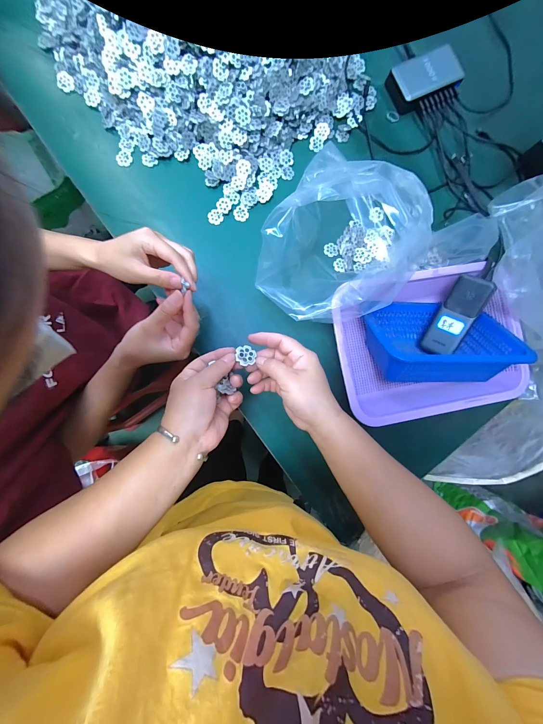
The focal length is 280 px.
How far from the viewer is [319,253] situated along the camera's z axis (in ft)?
1.669

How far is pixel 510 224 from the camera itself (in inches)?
16.51

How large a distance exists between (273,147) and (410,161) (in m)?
0.265

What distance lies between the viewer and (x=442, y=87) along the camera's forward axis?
1.704 feet

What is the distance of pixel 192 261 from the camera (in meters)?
0.340

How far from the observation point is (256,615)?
0.172 meters

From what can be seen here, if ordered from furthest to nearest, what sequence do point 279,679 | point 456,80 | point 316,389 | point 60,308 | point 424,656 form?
point 456,80 > point 60,308 > point 316,389 > point 424,656 > point 279,679

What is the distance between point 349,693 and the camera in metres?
0.146

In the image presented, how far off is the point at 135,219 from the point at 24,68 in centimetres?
29.3

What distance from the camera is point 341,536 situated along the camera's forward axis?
18.72 inches

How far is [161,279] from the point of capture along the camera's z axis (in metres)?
0.322

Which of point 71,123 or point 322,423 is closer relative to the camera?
point 322,423

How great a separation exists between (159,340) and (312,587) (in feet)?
0.926

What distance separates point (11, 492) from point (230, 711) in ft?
0.839

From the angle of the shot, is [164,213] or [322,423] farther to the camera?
[164,213]

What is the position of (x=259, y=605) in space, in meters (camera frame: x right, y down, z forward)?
(-0.007, 0.153, 0.178)

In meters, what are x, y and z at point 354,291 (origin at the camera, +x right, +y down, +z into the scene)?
(0.121, -0.102, 0.411)

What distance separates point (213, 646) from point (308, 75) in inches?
28.03

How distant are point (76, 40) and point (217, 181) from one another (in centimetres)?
29.4

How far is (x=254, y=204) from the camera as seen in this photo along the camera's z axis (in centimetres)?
49.8

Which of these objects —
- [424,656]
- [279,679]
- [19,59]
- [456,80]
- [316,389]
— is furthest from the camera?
[456,80]

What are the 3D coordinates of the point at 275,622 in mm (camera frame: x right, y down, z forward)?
(2, 157, 170)

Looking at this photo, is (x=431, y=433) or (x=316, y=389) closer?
(x=316, y=389)
